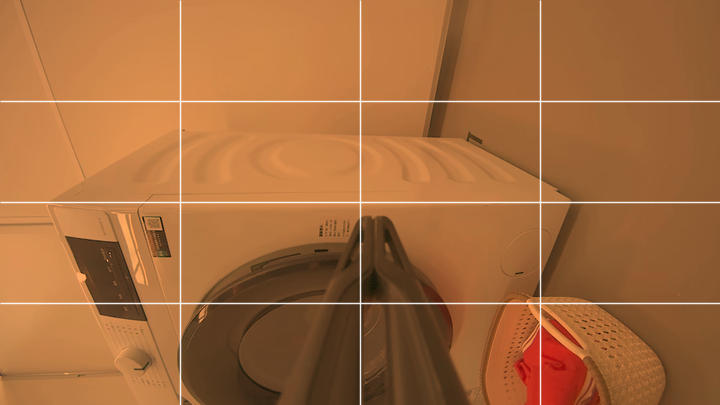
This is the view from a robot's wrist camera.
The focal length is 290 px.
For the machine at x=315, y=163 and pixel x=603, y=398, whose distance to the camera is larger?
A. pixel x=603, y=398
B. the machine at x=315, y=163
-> B.
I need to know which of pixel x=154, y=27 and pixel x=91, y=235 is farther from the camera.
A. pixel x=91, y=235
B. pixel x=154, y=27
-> B.
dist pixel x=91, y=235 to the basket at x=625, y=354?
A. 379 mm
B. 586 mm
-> B.
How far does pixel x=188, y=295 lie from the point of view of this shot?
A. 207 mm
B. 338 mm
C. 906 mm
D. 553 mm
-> B.
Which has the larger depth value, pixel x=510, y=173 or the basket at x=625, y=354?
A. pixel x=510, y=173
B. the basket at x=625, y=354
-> A.
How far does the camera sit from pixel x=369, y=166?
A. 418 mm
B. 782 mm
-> A.
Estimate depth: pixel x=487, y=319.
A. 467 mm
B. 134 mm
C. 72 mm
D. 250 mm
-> A.
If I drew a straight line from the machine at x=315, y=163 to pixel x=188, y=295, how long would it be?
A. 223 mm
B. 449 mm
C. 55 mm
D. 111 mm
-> A.
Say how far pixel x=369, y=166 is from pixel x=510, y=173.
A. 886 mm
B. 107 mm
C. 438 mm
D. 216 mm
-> D.
